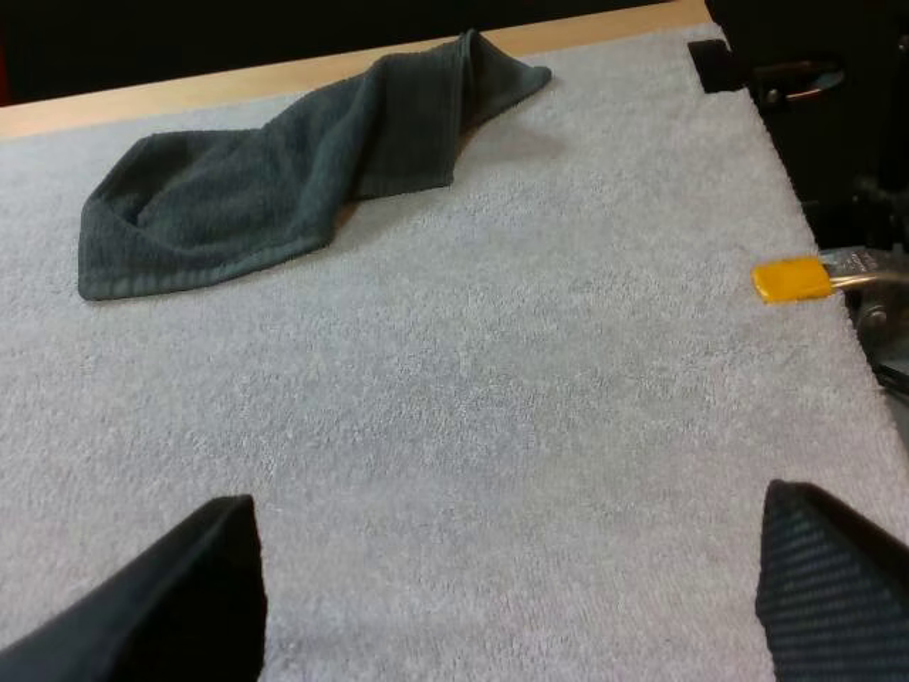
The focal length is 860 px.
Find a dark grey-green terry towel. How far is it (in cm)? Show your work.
Pixel: (203, 206)
Opposite edges: (80, 244), (529, 94)
Span in pixels = √((529 - 80)² + (244 - 94)²) = 473 px
Real span ≈ 32.0 cm
Distance from the camera = focal length · real span / span in pixels = 860 · 32.0 / 473 = 58.2 cm
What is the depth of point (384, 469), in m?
0.412
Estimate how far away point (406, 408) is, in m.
0.436
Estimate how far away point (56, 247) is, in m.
0.617
